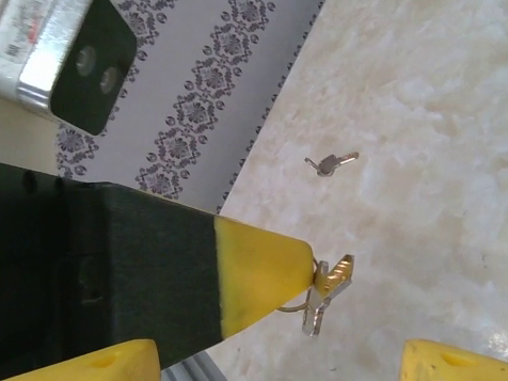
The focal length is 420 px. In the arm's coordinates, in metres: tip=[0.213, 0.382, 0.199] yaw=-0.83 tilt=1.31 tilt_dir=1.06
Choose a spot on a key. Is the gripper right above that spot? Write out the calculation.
Key: pixel (329, 281)
Spot straight below the gripper: below the image
Offset right in the image ≈ -0.012 m
Offset up in the image ≈ 0.038 m
Image right, in the arm's axes = (cos(yaw), sin(yaw)) = (cos(-0.83), sin(-0.83)) = (0.675, -0.738)
Image up, in the arm's axes = (-sin(yaw), cos(yaw)) = (0.738, 0.675)
Move = offset right * image right + offset up * image up = -0.012 * (0.675, -0.738) + 0.038 * (0.738, 0.675) = (0.020, 0.035) m
Goal = tip + move = (0.213, 0.382) + (0.020, 0.035) = (0.233, 0.417) m
Distance to move = sqrt(0.020^2 + 0.035^2) = 0.040 m
Lined up (within 0.02 m)? 0.040 >= 0.02, so no
